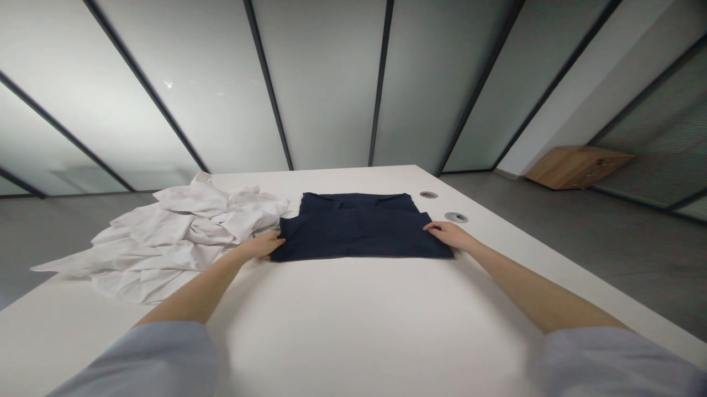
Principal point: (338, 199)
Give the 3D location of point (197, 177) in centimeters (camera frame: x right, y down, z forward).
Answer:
(-43.1, -8.8, 52.7)

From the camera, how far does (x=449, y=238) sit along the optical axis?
41.0cm

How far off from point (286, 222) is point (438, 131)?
2.107 metres

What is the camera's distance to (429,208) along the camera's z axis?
617 millimetres

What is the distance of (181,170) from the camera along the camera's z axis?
201.5 cm

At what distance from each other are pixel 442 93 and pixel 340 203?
6.111ft

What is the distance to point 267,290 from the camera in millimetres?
344

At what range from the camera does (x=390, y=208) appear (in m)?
0.601

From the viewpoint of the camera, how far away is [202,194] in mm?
493

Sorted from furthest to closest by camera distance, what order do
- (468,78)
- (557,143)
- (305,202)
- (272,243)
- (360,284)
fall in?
(557,143)
(468,78)
(305,202)
(272,243)
(360,284)

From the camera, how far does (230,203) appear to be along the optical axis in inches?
19.58

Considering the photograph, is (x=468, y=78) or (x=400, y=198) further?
(x=468, y=78)

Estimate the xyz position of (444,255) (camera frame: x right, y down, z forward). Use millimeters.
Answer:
(254, 178, 412)

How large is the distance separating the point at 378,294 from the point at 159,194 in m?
0.661

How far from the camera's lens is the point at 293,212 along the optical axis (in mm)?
608

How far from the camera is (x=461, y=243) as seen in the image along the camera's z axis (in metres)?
0.391

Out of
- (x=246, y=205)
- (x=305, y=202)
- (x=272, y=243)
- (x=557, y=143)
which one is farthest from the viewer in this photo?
(x=557, y=143)

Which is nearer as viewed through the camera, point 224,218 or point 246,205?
point 224,218

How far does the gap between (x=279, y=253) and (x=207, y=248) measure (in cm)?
17.7

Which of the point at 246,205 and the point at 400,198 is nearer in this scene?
the point at 246,205

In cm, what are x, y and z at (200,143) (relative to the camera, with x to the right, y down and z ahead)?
(-157.0, -85.0, 194.9)

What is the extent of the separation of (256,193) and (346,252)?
41.8cm

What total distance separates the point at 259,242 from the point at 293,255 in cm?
10.4
